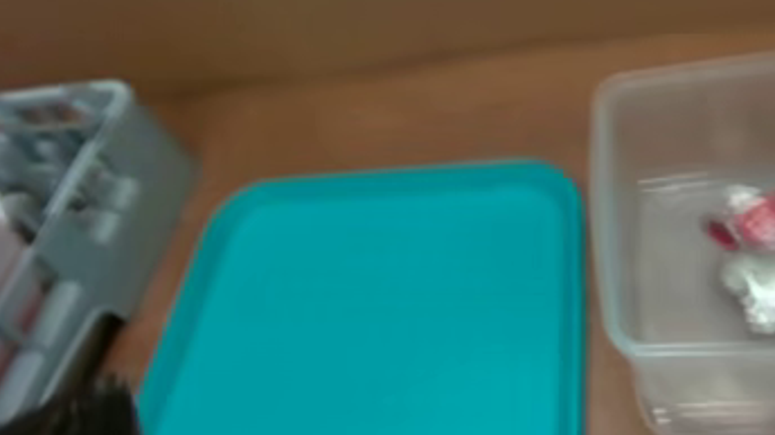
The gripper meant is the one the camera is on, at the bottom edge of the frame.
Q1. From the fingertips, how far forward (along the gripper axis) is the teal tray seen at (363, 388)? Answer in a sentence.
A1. The approach depth from the fingertips to the teal tray seen at (363, 388) is about 11.7 inches.

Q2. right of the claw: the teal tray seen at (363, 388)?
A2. nope

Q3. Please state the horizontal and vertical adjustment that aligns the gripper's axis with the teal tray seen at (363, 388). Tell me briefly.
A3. The gripper should go 3.2 inches left and 10.7 inches down.

